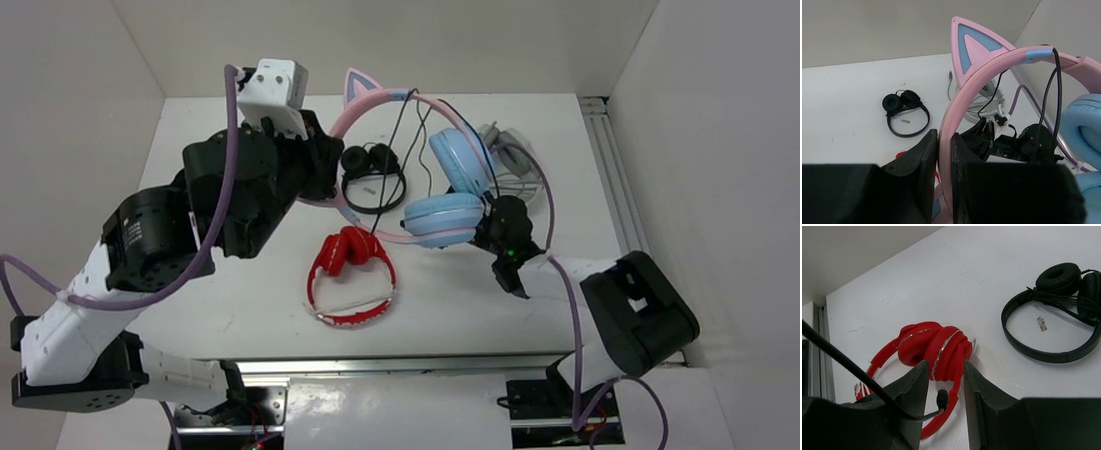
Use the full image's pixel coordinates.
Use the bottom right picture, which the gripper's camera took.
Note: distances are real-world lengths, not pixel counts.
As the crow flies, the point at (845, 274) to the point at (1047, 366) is sixty-five centimetres.
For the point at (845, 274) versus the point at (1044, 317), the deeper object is the point at (845, 274).
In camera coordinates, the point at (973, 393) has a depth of nine centimetres.
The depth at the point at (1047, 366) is twenty-eight centimetres.
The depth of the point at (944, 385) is thirty-one centimetres.
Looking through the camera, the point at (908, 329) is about thirty-one centimetres away.
